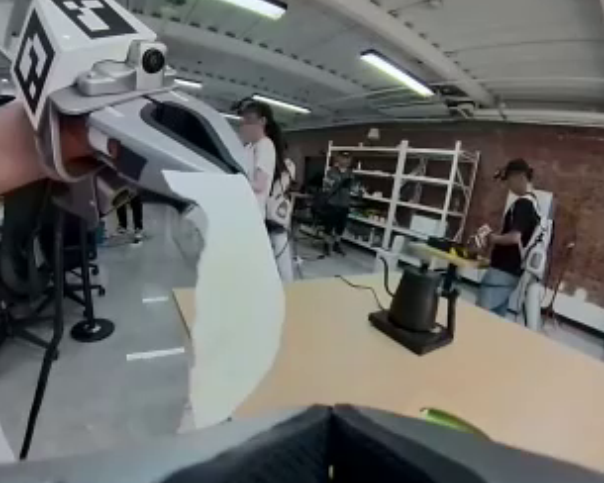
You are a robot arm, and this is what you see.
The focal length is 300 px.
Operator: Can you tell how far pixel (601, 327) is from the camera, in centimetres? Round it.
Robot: It's roughly 247 cm from the lens.
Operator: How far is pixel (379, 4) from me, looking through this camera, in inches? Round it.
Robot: Maybe 91 in.
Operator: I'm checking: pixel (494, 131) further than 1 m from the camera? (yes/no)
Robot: Yes.
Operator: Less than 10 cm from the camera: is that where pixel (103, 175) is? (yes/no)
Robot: No.
